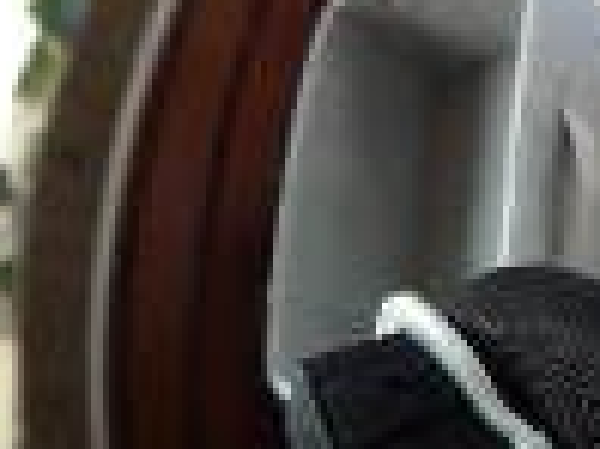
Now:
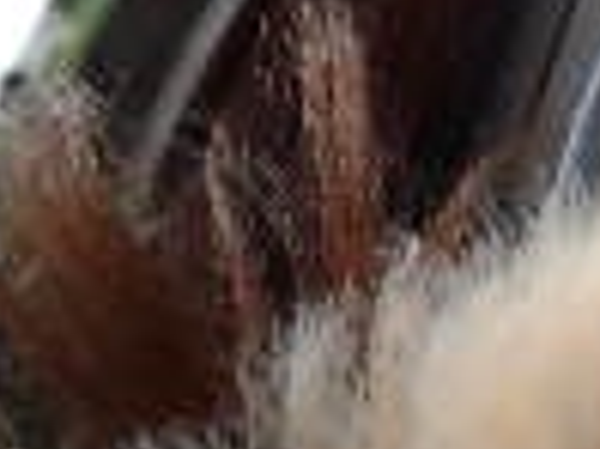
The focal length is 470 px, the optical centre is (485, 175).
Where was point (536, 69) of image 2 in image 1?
hidden
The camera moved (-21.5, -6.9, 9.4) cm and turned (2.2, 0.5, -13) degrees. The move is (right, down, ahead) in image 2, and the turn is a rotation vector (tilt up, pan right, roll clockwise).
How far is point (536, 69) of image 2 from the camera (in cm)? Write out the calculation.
In image 1: hidden, so can't triangulate
Depth by eye ≈ 105.3 cm
